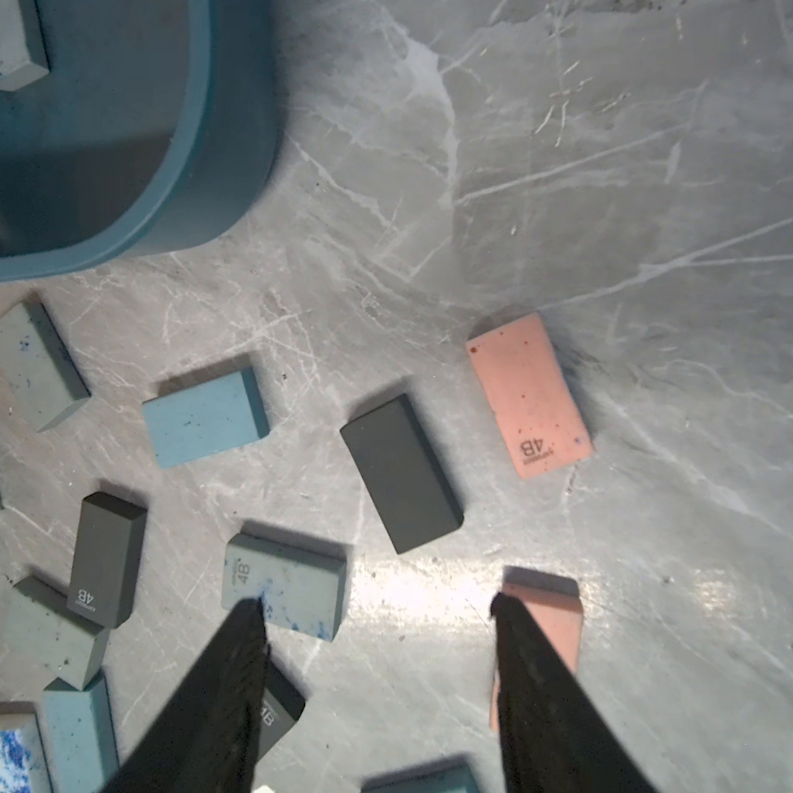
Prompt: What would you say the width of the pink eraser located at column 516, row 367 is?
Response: 2.3 cm.

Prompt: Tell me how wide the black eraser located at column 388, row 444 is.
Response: 2.6 cm.

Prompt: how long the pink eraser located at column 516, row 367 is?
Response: 4.4 cm.

